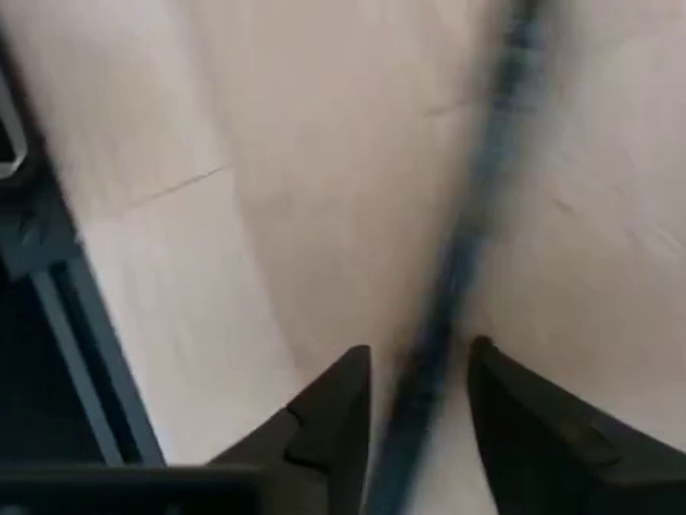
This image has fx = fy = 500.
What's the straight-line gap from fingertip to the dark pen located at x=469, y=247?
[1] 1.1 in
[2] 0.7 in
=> 1
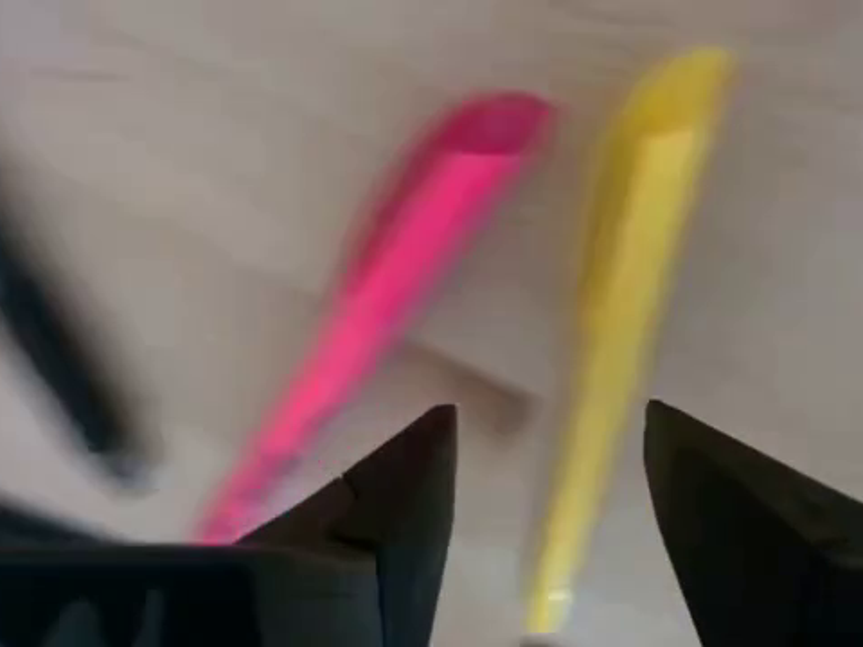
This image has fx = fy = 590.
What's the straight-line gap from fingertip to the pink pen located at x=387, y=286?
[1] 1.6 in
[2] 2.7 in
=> 1
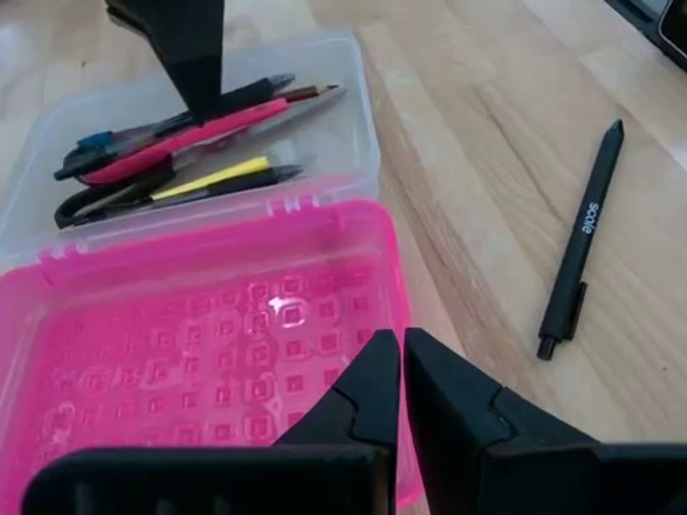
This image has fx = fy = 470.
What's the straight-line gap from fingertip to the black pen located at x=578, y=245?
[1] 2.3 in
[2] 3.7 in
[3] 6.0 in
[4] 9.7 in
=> 3
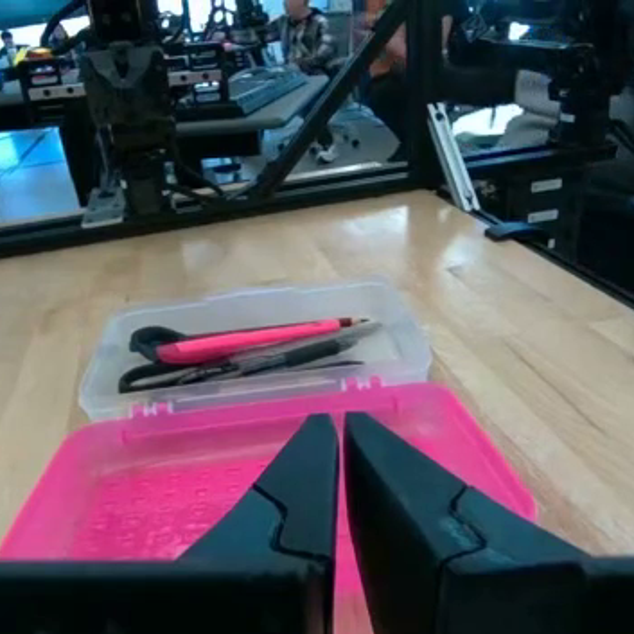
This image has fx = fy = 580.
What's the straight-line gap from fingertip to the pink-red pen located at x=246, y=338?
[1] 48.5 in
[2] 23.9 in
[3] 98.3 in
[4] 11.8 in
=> 4
